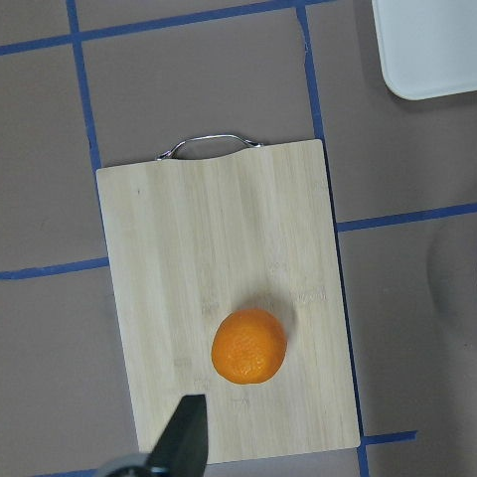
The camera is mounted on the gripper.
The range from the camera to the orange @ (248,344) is 42.1 cm.
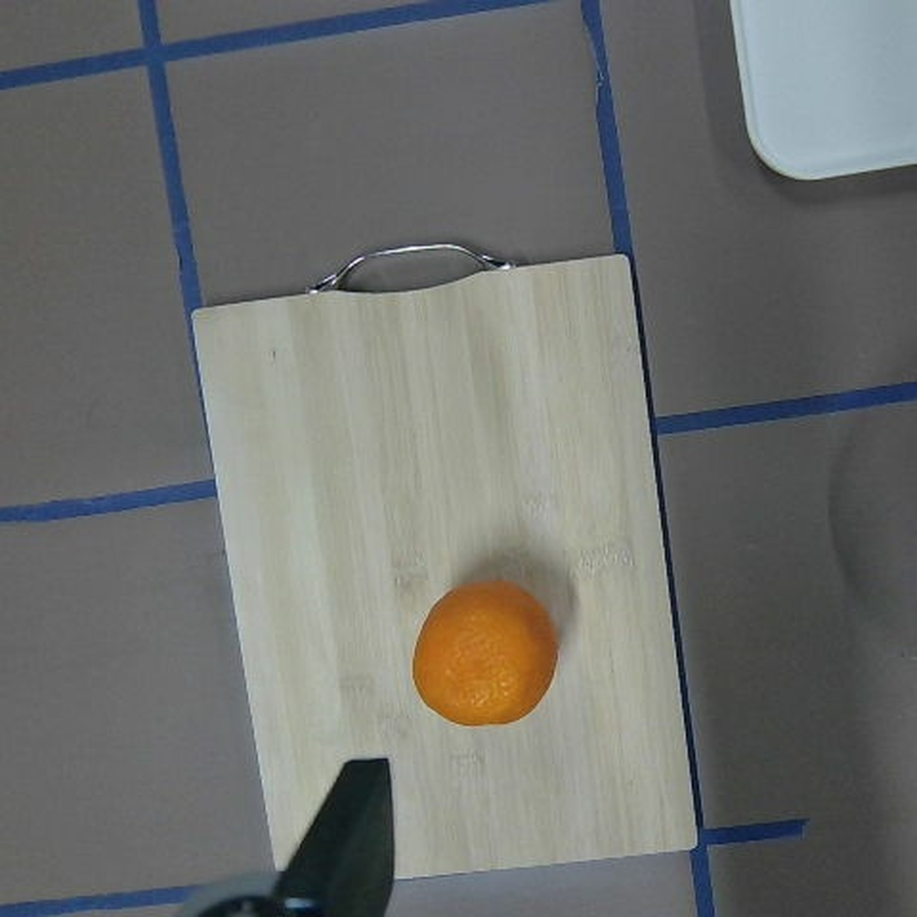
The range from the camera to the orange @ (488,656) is 41.9 cm.
